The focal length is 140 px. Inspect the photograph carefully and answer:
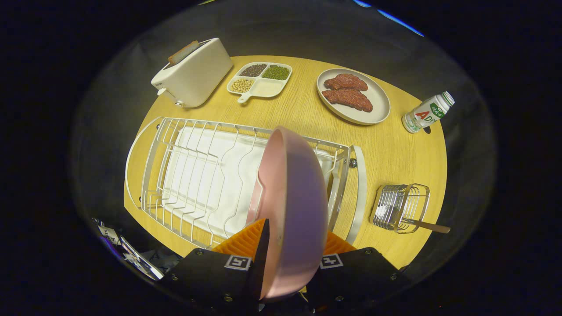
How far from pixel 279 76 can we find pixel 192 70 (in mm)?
229

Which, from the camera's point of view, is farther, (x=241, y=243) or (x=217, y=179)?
(x=217, y=179)

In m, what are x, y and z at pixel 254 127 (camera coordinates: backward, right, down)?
(-0.210, -0.047, -0.063)

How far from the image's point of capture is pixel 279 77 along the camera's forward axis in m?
0.317

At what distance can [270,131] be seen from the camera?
215mm

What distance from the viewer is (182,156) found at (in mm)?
286

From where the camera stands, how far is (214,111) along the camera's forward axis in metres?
0.319

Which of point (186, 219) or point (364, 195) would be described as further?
point (186, 219)

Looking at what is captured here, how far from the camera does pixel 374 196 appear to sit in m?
0.248

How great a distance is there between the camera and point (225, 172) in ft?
0.893

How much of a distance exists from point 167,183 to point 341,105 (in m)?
0.484

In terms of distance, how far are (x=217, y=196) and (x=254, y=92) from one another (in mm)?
290

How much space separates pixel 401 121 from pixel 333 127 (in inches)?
9.11

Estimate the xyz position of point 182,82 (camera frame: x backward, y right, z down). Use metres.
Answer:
(-0.209, -0.230, -0.210)

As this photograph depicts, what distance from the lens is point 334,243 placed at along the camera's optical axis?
86 mm

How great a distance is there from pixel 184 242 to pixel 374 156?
1.666 ft

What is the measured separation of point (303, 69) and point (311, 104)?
0.170m

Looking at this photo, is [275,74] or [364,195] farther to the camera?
[275,74]

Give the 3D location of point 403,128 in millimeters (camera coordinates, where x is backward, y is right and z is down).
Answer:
(-286, 329, -111)

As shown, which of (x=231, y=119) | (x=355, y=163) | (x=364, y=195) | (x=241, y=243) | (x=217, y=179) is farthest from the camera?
(x=231, y=119)

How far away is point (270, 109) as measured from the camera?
0.307 metres

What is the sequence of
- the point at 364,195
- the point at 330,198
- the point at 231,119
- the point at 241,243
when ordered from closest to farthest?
the point at 241,243 → the point at 364,195 → the point at 330,198 → the point at 231,119

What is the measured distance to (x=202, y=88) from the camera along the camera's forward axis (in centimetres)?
27.9
